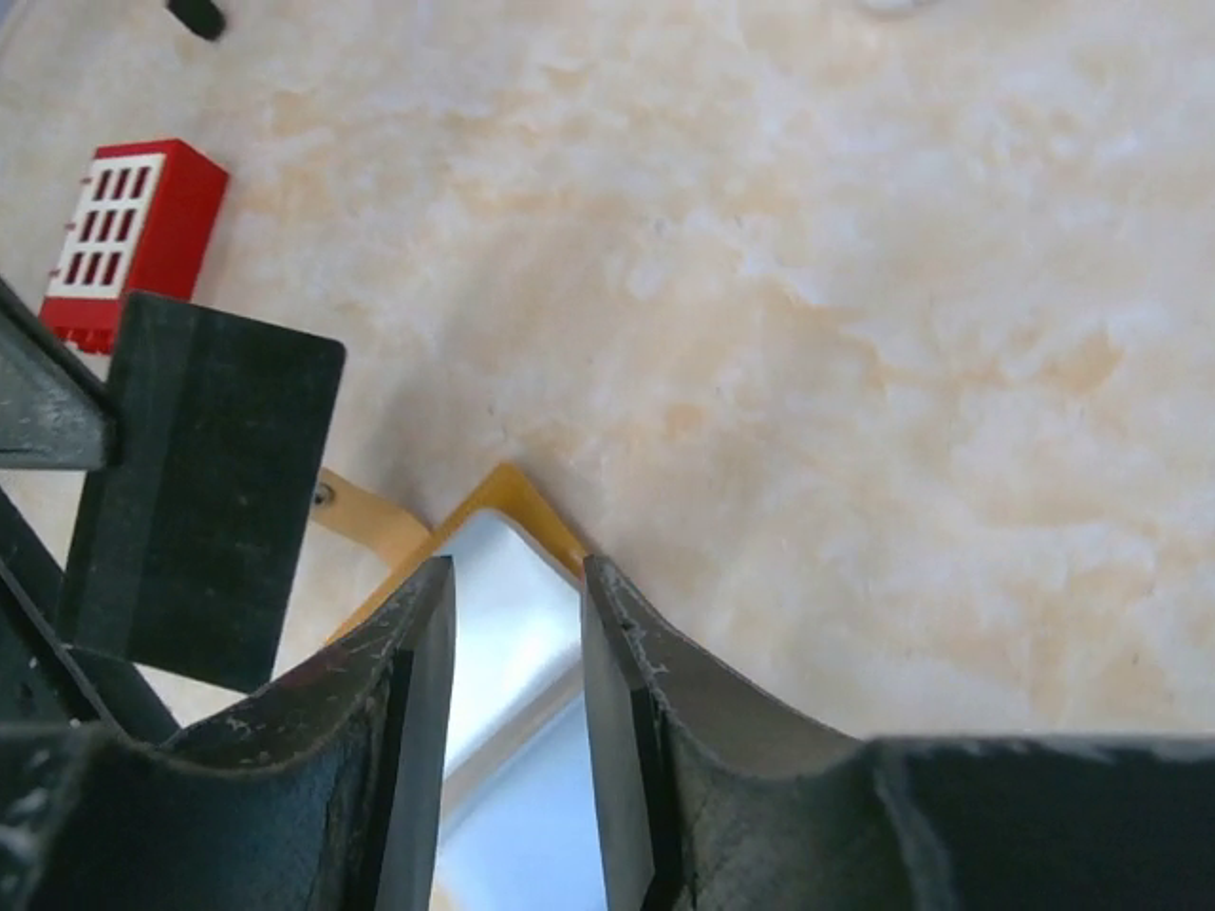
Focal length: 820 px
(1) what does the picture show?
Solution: a close view past dark gripper fingers of a mottled beige surface with a white and yellowish-orange item, a black rectangular piece and a red and white toy-like block.
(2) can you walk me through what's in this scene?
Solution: two dark gripper fingers reach in from the bottom, over a white or silvery item with a yellowish-orange edge. on the left there's a flat black rectangular piece with dark bars beside it, and a red block-like object with a white grid front sits further up. everything is over a mottled cream and tan surface.
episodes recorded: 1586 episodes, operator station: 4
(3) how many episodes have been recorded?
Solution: 1586 episodes have been recorded.
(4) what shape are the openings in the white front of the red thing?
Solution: small upright rectangles
(5) Determine whether the object at column 200, row 494 is narrower than 3 centimetres. Return JSON.
Solution: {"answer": false}
